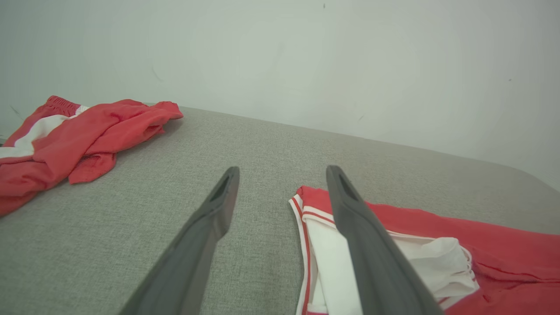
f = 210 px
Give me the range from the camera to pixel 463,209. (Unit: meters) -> 0.286
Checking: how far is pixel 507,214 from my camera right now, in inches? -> 11.7
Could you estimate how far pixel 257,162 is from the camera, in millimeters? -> 290
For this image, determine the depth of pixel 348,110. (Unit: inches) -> 23.5
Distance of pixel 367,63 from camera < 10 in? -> no
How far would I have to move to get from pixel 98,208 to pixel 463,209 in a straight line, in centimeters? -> 44.1
